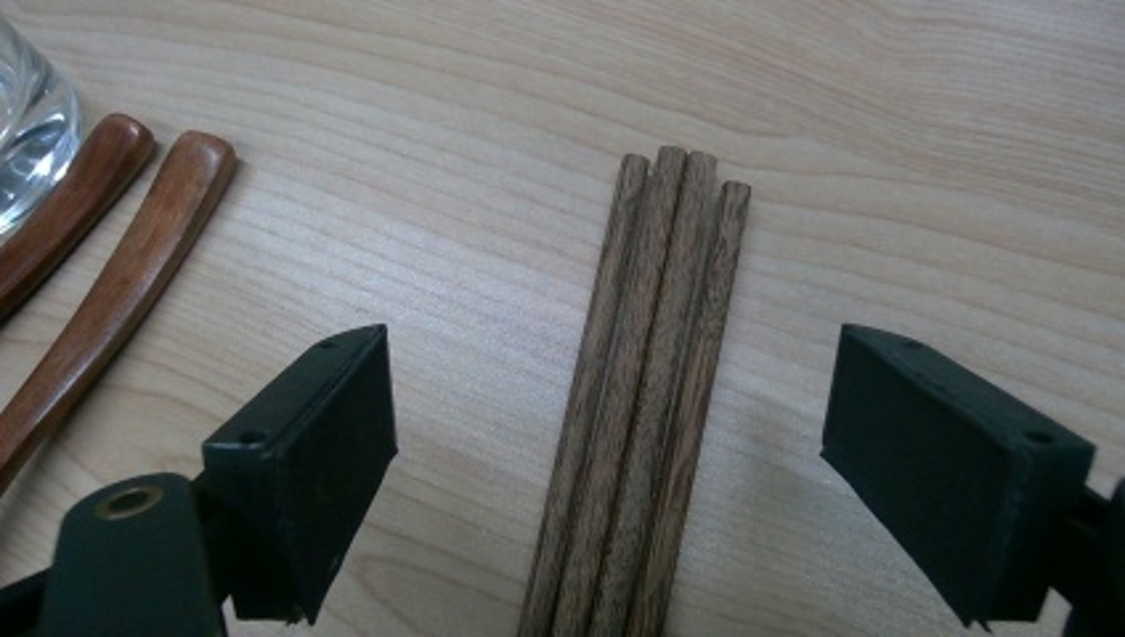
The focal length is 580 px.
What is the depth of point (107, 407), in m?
0.130
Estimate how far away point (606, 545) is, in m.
0.113
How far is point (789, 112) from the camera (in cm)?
14.7
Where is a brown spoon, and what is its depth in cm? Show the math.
Position in the image: (197, 171)
Opposite edges: (86, 300), (133, 330)
Size in pixels = sqrt((133 - 86)^2 + (330 - 300)^2) = 56 px
True size: about 1.3 cm
Depth = focal length * true size / size in pixels = 580 * 1.3 / 56 = 13.5 cm
